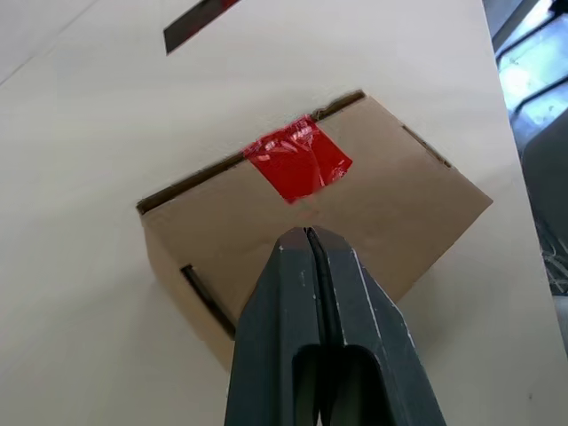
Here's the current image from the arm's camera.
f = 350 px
> how far away is the surface at x=392, y=139 from the surface at x=349, y=266
[A] 11.4 cm
[B] 1.3 cm
[C] 2.7 cm
[D] 5.6 cm
A
> Checking: how far is the surface at x=399, y=161 from my camera right now?
[A] 7.6 cm
[B] 33.8 cm
[C] 16.0 cm
[D] 71.6 cm
C
> Estimate the camera's range to the surface at x=392, y=139.
[A] 16.7 cm
[B] 34.6 cm
A
> distance from the surface at x=386, y=218 to the surface at x=163, y=222?
[A] 4.4 cm
[B] 8.5 cm
B
> Depth estimate for the surface at x=349, y=266, please.
[A] 6.9 cm
[B] 14.4 cm
A
> For the log: distance between the surface at x=442, y=198 and the surface at x=83, y=18?
[A] 29.8 cm
[B] 18.6 cm
A
